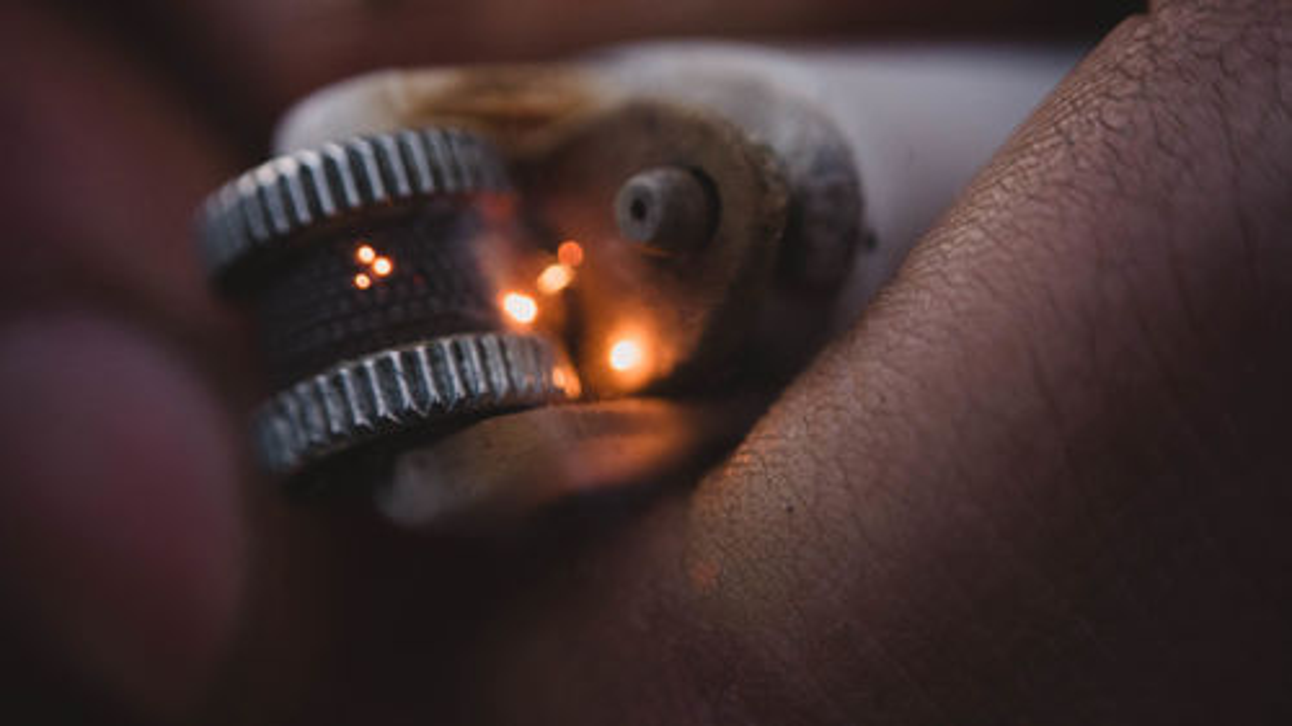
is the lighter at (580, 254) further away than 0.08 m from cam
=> no
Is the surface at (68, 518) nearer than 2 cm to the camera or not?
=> no
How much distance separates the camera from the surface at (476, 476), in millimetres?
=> roughly 31 mm
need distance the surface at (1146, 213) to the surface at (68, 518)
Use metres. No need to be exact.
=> roughly 0.03 m
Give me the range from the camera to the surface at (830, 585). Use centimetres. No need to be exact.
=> roughly 3 cm
